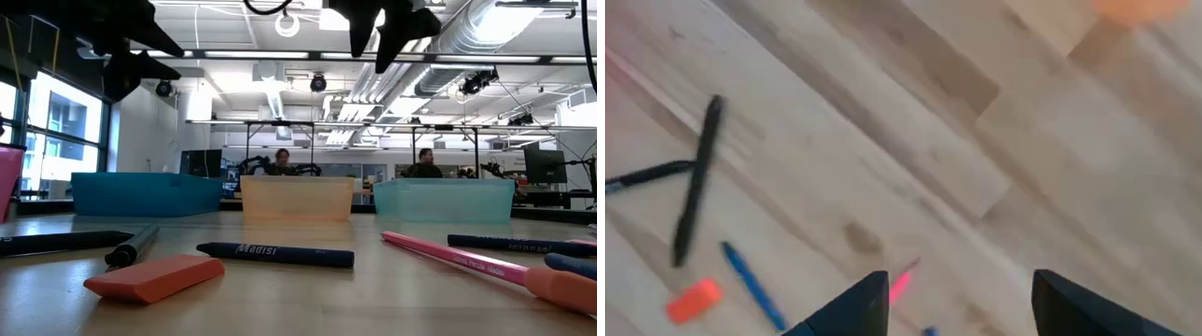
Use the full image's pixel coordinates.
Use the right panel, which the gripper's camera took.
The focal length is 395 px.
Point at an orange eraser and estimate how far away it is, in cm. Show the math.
Position in the image: (693, 301)
Edge pixels: (685, 289), (703, 314)
Size in the image = sqrt((703 - 685)**2 + (314 - 289)**2) = 31 px
True size ~ 2.5 cm
Distance = focal length * true size / size in the image = 395 * 2.5 / 31 = 31.9 cm
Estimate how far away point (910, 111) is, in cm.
28.6
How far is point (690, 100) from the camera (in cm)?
30.5
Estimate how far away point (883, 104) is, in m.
0.288
